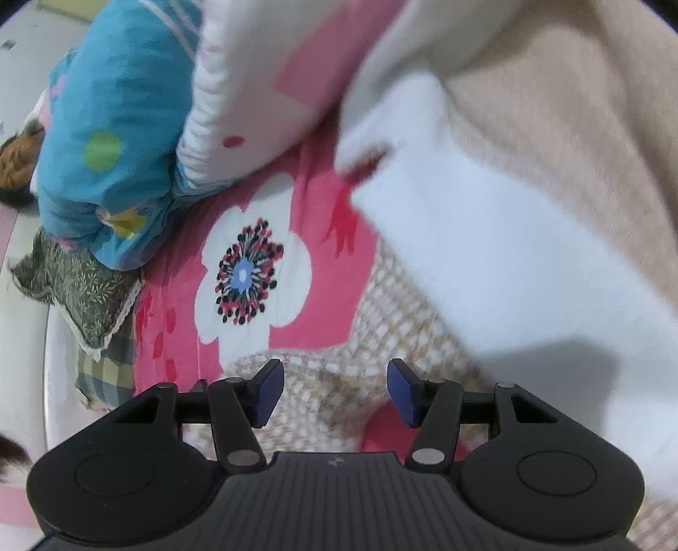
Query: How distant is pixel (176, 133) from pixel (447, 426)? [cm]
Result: Looks like 41.7 centimeters.
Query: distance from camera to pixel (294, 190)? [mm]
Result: It's roughly 334 millimeters from the lens.
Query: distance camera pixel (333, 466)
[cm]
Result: Roughly 5.4 centimeters from the viewpoint.
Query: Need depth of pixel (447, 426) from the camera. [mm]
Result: Roughly 66 millimeters.
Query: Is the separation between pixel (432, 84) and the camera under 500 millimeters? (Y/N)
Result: Y
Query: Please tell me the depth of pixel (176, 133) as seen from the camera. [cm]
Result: Around 32.7 centimeters.
